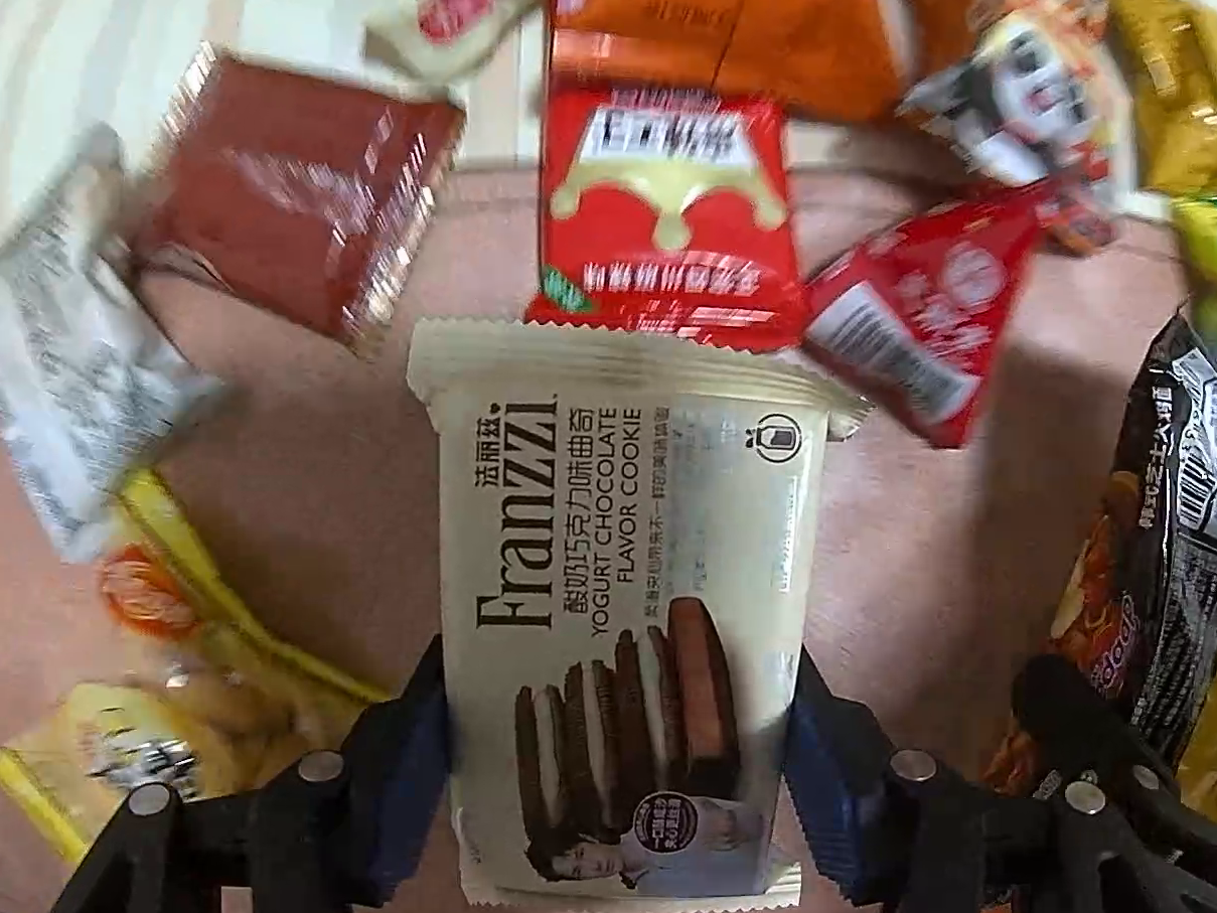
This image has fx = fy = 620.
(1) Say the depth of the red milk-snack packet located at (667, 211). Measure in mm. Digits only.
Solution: 153
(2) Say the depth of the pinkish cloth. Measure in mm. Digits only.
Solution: 183
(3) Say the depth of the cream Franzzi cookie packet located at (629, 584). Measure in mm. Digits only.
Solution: 97
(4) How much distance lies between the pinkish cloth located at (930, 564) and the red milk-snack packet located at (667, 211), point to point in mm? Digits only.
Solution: 137
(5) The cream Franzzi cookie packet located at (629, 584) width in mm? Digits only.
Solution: 60
